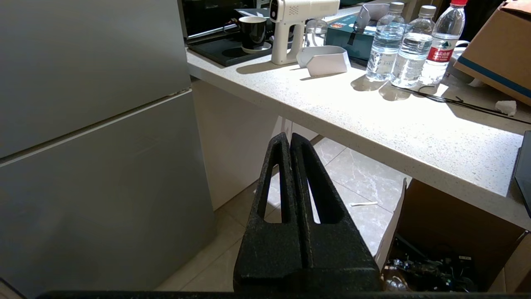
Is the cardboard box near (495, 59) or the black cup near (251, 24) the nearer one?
cardboard box

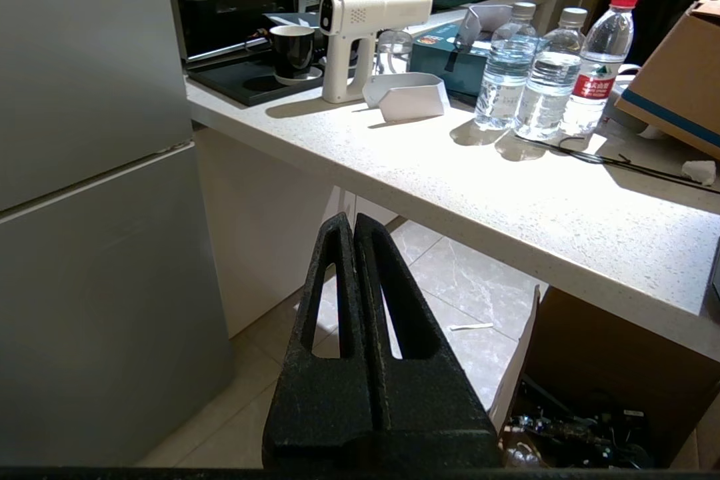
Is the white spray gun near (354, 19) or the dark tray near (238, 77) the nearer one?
white spray gun

